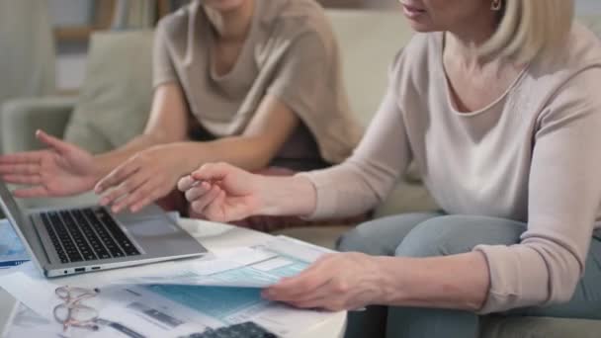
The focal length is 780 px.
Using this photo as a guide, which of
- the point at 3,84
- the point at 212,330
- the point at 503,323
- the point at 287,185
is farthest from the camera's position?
the point at 3,84

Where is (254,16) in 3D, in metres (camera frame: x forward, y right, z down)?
(1.70, -0.10, -0.33)

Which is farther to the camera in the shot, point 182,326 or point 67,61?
point 67,61

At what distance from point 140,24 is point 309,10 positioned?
5.90ft

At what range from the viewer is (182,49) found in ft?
5.84

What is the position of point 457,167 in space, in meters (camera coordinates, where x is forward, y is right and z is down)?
(1.21, 0.24, 0.00)

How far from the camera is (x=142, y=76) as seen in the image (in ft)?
6.82

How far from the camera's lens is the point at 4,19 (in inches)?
115

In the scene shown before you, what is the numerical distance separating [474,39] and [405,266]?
42 cm

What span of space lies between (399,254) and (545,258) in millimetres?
204

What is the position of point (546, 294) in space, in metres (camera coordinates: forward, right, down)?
(0.95, 0.30, 0.15)

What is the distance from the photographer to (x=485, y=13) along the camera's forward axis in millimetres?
1132

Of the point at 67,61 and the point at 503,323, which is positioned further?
the point at 67,61

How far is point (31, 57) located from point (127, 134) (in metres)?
1.18

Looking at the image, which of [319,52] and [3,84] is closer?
[319,52]

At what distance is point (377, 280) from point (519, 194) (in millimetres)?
316

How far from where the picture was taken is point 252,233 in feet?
3.87

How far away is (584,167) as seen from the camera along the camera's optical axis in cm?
98

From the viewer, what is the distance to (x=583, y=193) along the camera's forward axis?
975mm

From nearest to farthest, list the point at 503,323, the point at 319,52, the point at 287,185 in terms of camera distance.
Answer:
the point at 503,323 → the point at 287,185 → the point at 319,52

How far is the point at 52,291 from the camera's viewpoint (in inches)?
36.6

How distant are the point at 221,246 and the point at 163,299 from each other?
0.73ft

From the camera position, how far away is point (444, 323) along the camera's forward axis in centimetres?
94
